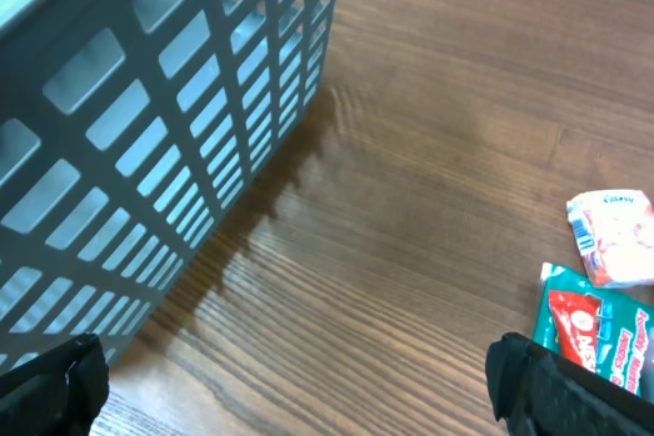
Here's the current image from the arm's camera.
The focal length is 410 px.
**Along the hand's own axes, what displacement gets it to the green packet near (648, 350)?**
right 249 mm, down 144 mm and forward 146 mm

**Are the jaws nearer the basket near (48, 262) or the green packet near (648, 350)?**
the basket

